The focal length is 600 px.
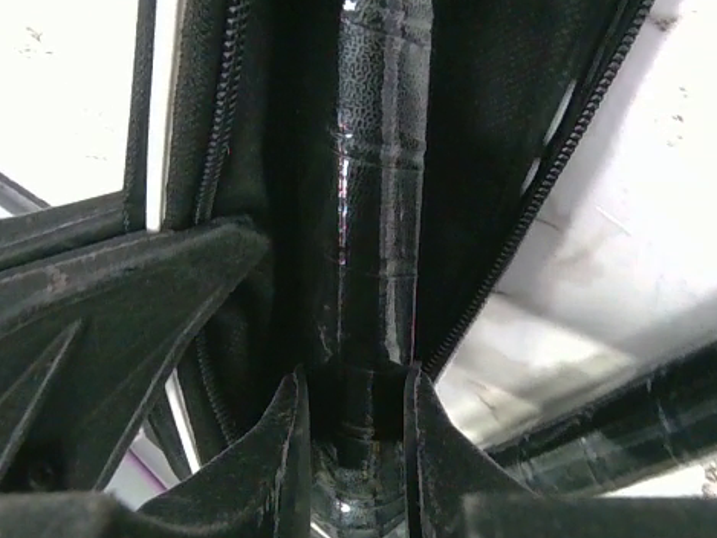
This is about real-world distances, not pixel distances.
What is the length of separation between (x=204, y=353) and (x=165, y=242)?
0.038 metres

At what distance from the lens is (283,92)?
112 millimetres

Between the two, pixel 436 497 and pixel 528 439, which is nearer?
pixel 436 497

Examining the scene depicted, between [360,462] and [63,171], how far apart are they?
0.908 ft

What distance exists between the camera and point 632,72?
0.415 ft

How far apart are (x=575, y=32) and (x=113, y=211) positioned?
0.314 feet

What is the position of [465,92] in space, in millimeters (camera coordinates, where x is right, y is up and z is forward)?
(24, 40, 137)

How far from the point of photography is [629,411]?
0.444 ft

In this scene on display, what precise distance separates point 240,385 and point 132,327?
39 mm

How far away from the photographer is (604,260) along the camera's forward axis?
5.78 inches

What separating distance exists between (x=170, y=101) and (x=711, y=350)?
0.375ft

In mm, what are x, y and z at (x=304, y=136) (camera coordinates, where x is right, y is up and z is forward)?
(-10, 25, 116)

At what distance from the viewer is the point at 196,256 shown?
4.45 inches

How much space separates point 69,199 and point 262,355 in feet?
0.811

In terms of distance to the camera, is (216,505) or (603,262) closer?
(216,505)

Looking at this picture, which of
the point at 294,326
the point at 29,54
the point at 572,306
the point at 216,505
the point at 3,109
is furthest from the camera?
the point at 3,109

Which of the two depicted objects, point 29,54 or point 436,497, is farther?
point 29,54

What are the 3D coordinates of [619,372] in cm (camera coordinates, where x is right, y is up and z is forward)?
(7.0, -2.8, 15.6)

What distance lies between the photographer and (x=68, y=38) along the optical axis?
273mm

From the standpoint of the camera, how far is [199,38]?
0.091 metres

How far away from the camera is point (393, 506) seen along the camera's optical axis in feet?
0.433

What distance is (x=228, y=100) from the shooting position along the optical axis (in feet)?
0.330

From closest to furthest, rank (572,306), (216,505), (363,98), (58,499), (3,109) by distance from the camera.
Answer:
(58,499)
(216,505)
(363,98)
(572,306)
(3,109)
